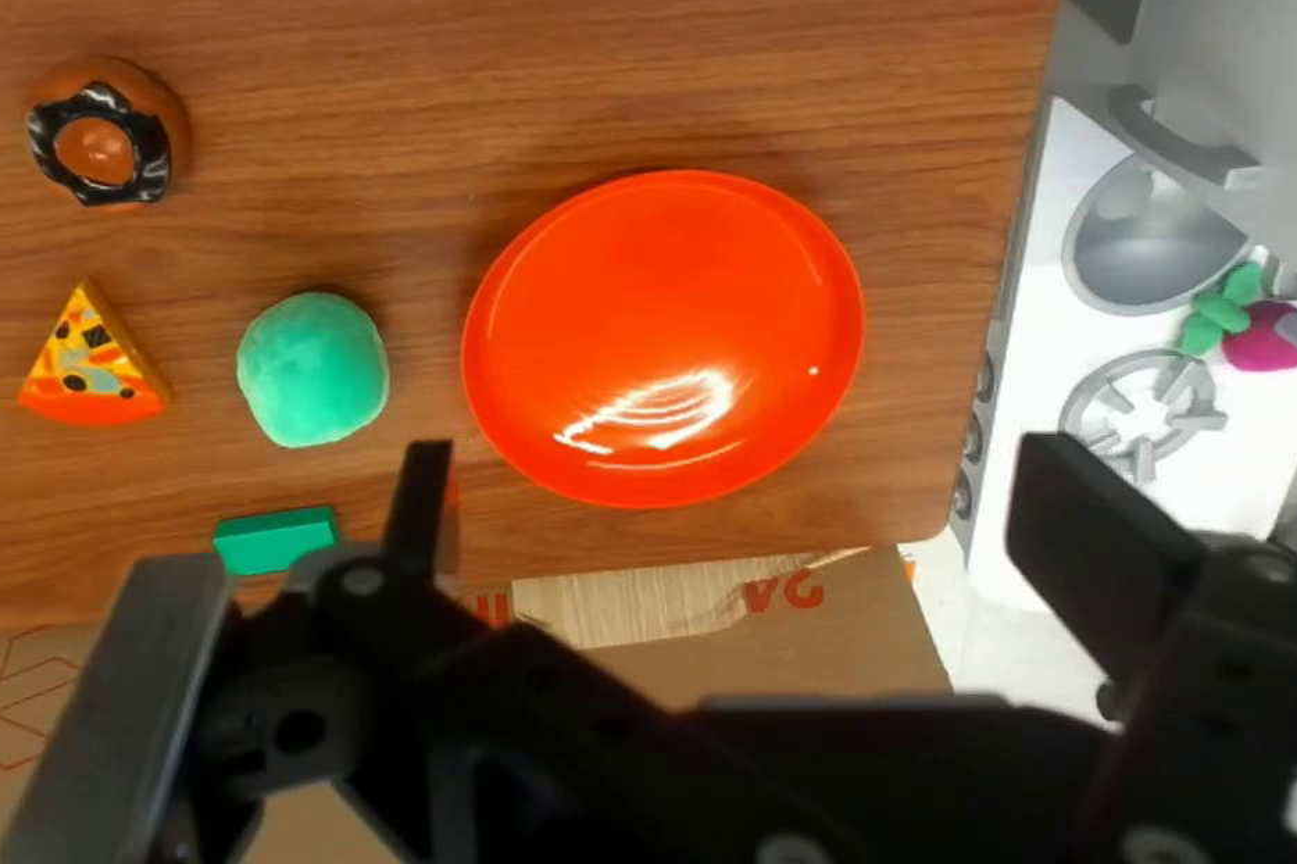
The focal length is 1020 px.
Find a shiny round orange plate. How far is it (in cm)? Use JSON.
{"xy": [667, 296], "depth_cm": 46.3}
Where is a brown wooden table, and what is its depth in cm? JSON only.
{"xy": [333, 71], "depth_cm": 39.6}
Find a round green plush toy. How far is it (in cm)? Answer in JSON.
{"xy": [314, 368], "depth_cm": 41.0}
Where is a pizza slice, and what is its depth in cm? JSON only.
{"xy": [93, 366], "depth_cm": 44.7}
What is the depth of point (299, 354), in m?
0.410
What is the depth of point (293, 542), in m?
0.518
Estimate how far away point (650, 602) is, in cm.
57.1
